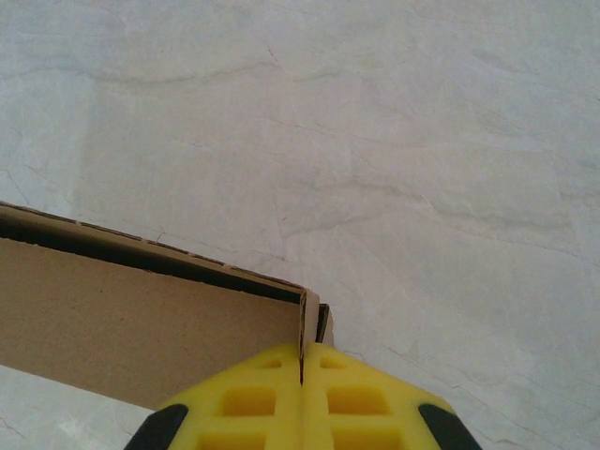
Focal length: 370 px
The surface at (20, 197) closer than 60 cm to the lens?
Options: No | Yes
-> Yes
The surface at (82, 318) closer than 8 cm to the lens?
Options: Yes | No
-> No
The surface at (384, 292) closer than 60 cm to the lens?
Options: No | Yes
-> Yes
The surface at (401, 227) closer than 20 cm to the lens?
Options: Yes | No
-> No
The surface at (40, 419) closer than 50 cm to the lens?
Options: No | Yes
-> Yes
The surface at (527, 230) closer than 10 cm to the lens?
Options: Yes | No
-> No
